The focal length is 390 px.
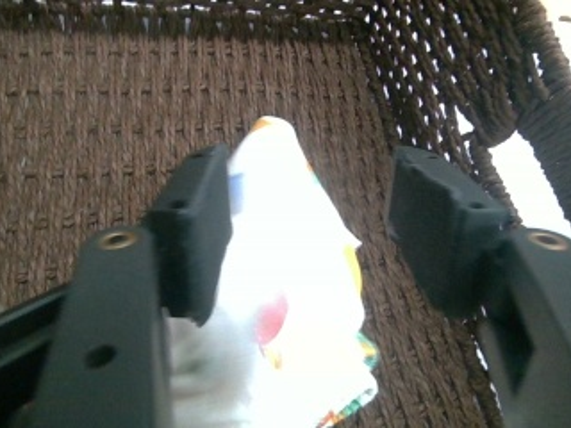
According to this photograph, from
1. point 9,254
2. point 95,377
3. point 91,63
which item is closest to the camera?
point 95,377

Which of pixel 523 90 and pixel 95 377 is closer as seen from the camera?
pixel 95 377

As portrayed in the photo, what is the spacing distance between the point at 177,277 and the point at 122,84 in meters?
0.177

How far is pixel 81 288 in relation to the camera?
6.5cm

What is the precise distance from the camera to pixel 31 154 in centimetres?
19.1

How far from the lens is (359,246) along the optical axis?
22.4 cm

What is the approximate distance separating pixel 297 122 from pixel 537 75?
0.424 ft

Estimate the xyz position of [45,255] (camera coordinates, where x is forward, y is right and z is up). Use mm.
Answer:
(175, -110, -19)

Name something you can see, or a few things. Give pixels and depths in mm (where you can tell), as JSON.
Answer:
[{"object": "basket", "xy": [84, 132], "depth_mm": 203}, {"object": "cloth", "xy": [298, 295]}]

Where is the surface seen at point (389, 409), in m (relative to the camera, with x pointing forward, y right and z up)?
(0.192, 0.052, -0.098)

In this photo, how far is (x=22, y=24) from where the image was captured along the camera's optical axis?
0.714 ft

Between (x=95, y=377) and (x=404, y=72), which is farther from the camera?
(x=404, y=72)

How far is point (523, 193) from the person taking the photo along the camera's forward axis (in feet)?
0.965

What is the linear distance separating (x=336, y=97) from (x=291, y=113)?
1.52 inches

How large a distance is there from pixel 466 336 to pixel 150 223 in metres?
0.204

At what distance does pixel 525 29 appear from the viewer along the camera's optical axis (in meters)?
0.178

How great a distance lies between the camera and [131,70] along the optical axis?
226mm

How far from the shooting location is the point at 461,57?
8.30 inches
